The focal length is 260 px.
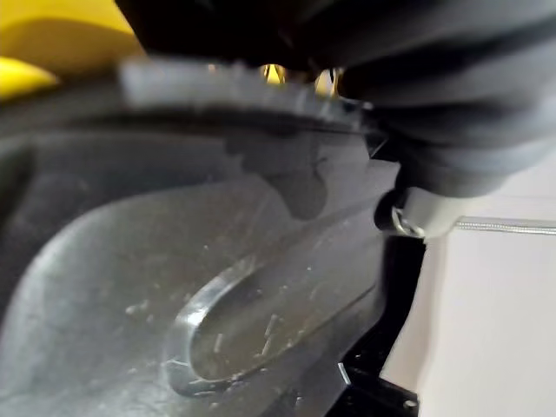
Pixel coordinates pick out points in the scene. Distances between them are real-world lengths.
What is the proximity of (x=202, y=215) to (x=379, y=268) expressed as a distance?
0.099m

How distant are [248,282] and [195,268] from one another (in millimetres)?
19

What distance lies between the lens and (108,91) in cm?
4.3

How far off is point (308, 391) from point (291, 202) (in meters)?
0.084

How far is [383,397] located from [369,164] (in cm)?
11.6

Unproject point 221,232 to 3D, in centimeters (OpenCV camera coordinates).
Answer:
(-1.7, 0.4, 6.9)

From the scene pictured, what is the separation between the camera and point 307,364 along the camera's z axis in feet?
0.356

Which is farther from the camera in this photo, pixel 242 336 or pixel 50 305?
pixel 242 336

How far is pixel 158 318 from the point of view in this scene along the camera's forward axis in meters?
0.062

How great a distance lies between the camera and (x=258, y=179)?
0.231ft

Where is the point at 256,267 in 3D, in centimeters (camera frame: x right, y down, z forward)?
(-0.9, 1.6, 8.1)

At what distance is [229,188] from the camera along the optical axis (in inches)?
2.58

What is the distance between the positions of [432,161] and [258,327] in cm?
7.3

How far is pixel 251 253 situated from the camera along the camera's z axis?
0.259 feet

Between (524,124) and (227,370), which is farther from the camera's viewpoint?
(227,370)

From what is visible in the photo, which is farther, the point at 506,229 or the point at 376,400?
the point at 506,229

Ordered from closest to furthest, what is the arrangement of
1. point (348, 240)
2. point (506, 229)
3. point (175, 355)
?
point (175, 355) < point (348, 240) < point (506, 229)

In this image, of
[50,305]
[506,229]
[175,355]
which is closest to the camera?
[50,305]

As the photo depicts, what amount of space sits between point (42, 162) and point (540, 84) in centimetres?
8.1

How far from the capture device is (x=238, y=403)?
84 mm

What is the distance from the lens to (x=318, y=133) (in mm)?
76

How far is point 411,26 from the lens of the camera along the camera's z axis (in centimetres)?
4.1

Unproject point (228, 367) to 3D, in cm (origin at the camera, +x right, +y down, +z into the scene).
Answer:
(-1.8, 4.6, 7.9)
